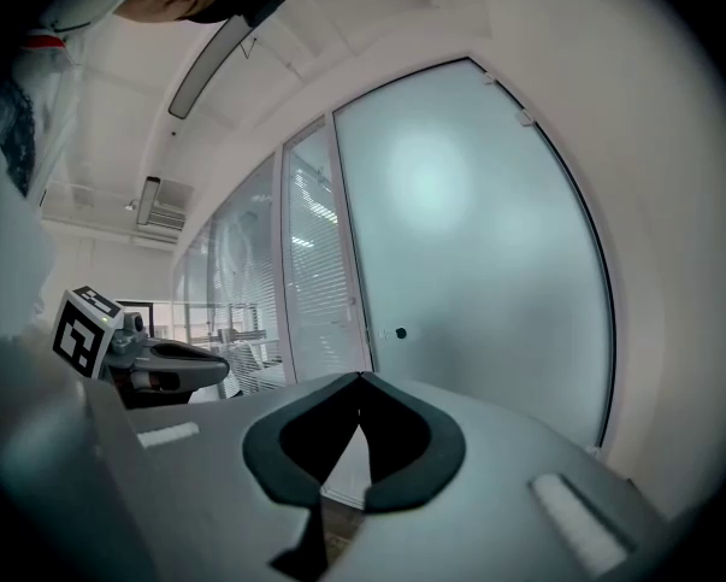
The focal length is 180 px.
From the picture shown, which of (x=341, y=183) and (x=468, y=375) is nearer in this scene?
(x=468, y=375)

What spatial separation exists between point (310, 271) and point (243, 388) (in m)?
1.007

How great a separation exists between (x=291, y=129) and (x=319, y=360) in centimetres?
141.6

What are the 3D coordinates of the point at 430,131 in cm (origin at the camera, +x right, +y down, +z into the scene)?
(26.9, -63.1, 55.1)

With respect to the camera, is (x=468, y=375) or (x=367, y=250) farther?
(x=367, y=250)

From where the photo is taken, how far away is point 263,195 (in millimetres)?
994

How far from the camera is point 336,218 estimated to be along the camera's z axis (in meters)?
0.719

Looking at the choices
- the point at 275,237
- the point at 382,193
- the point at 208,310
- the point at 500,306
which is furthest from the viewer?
the point at 208,310

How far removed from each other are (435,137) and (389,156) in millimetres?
198

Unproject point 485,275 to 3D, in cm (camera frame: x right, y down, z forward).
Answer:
(36.6, -4.4, 47.9)

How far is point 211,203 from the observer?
149.3 cm

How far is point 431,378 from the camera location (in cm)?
54.3

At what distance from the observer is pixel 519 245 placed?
42.8 centimetres

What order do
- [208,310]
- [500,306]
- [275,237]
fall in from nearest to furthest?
[500,306] < [275,237] < [208,310]

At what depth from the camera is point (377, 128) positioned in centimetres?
66.2

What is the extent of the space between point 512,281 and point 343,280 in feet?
1.863

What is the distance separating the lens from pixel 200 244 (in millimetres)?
1558

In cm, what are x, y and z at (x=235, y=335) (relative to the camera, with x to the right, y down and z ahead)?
(-87.3, 31.2, 108.6)

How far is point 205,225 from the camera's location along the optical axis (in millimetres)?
1519

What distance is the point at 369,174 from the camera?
2.219ft

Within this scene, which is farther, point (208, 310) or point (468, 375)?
point (208, 310)

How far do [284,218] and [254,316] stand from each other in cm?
57.8

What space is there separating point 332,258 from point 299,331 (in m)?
0.368
